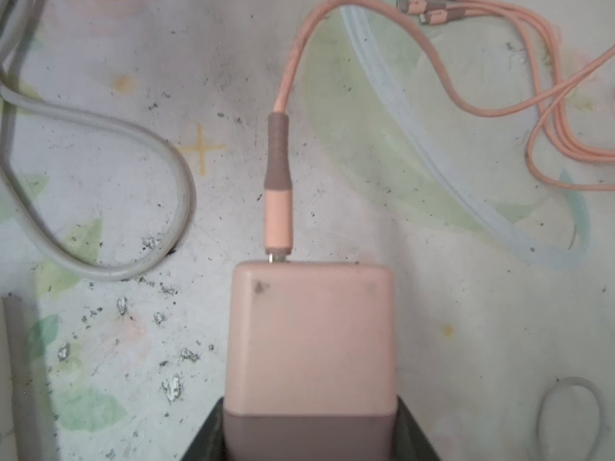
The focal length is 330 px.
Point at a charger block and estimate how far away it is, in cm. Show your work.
Position in the image: (310, 394)
Endpoints: (227, 367), (395, 367)
Span in pixels = 395 - 227 = 168 px
Actual span ≈ 3.9 cm
Depth = focal length × actual span / span in pixels = 330 × 3.9 / 168 = 7.7 cm
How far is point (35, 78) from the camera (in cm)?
20.1
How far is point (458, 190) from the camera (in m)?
0.216
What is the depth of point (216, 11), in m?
0.231
